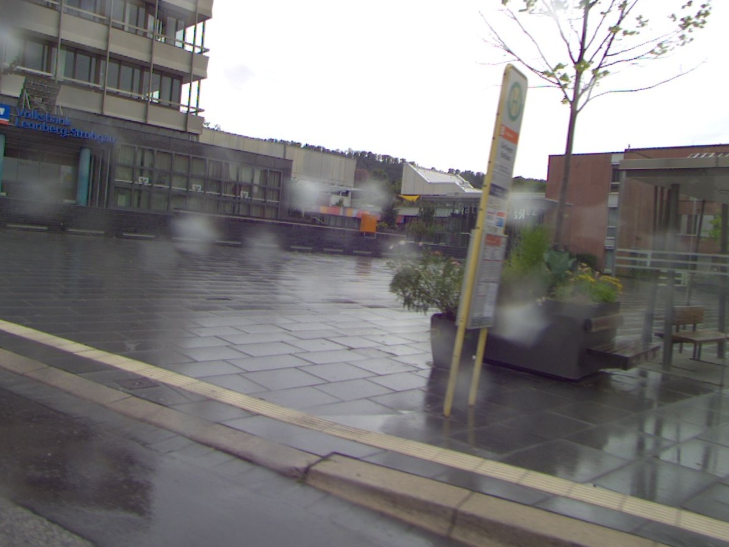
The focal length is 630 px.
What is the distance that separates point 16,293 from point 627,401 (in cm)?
841

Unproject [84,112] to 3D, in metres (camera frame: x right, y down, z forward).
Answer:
(-14.75, -8.18, 32.50)

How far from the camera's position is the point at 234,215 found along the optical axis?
35.0 meters

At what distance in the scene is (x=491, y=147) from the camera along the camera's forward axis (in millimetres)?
5352

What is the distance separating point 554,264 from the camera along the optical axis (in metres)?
7.88

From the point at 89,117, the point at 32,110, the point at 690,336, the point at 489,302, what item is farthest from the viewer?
the point at 89,117

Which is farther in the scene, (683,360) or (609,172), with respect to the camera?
(609,172)

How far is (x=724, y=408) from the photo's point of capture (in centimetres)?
697

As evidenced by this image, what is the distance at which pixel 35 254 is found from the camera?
1460cm

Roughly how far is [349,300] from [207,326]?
5063 millimetres

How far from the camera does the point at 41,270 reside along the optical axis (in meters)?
12.0

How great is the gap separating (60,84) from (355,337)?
30.5 m

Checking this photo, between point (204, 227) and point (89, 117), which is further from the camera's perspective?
point (89, 117)

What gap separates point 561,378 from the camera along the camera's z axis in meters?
7.56

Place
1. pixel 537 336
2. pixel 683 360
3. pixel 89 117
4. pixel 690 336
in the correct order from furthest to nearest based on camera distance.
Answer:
pixel 89 117
pixel 683 360
pixel 690 336
pixel 537 336

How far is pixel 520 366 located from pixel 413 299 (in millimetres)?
1530

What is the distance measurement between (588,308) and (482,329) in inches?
86.3

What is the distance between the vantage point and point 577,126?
8.01 meters

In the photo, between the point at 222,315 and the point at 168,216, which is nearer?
the point at 222,315

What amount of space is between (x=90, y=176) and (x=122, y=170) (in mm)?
1535

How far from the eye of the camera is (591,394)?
7179 millimetres

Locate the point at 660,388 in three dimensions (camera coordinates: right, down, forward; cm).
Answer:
(354, 132, 772)

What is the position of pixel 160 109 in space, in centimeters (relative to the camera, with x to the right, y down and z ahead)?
(-1165, -902, 3539)
